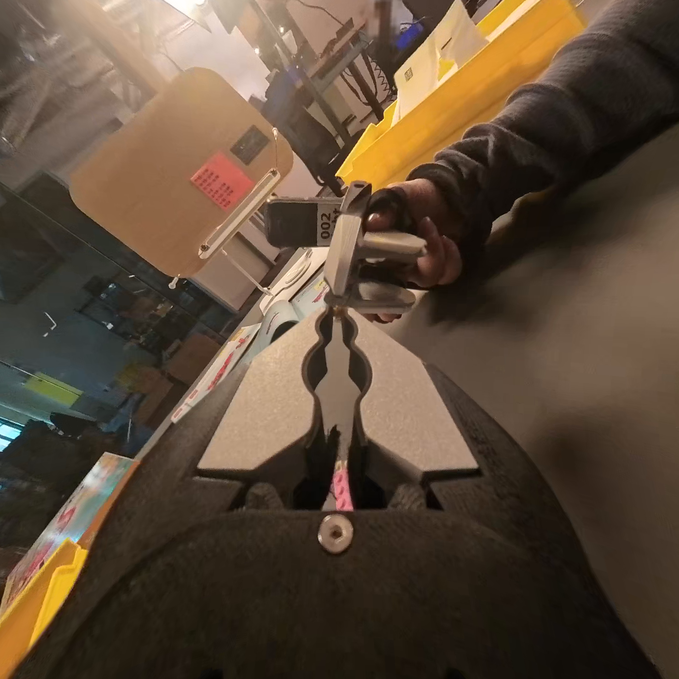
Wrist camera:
Estimate the distance between the camera and the point at [52, 18]. Give it in feet.
7.1
Work out how far the point at [92, 368] is from the camera's viewpoint. Give it in feet.
13.2
State how much farther from the camera the point at [273, 18] is than the point at [77, 192]. Give it in feet.
7.5
Give me the depth of the point at [154, 82]. Give it in feet.
7.8
how far is the point at [273, 18] from the point at [77, 192] in real life
Give it in feet.
12.0
